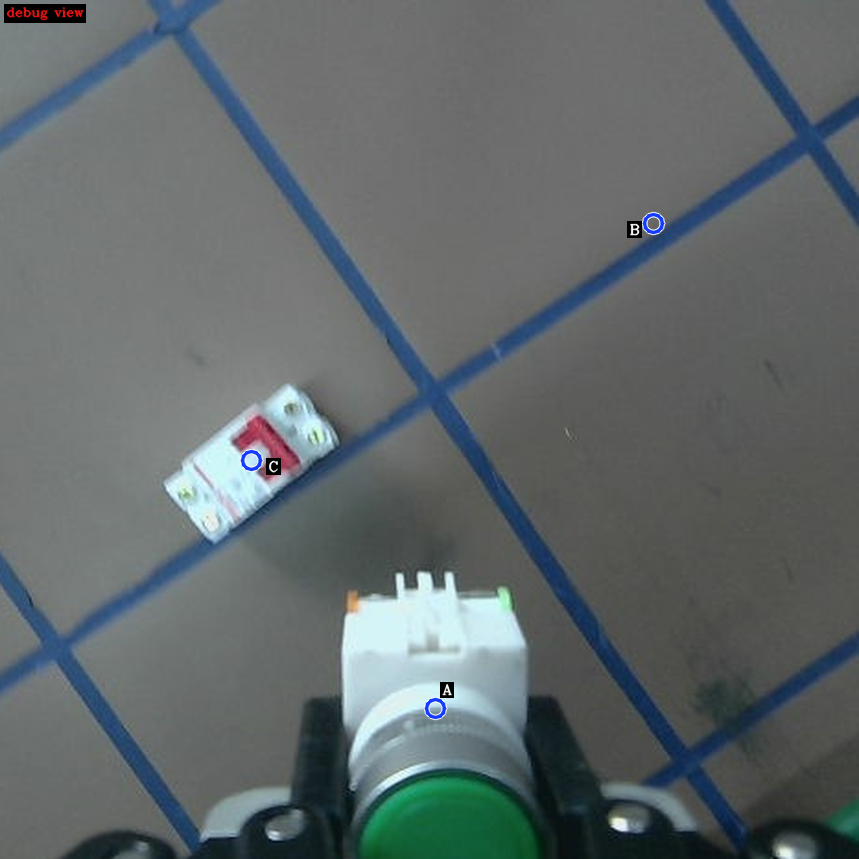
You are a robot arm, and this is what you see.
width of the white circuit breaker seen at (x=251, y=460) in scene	38 millimetres
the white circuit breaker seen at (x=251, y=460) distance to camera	378 millimetres
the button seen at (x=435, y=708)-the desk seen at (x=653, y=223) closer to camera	the button
